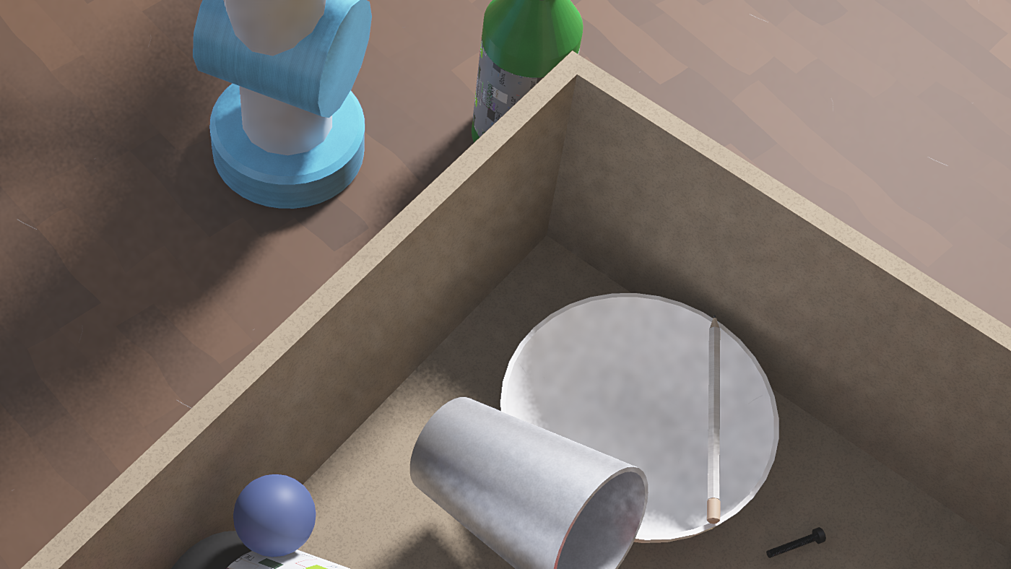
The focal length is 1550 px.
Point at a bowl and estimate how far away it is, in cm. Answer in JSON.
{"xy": [649, 401], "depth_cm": 99.6}
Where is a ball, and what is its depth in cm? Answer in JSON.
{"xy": [274, 515], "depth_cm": 79.1}
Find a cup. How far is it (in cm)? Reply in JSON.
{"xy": [528, 489], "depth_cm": 82.5}
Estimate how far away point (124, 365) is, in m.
0.99
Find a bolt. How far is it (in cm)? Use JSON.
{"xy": [815, 536], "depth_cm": 95.1}
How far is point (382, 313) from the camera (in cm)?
89.0
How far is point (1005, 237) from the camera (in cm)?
110.5
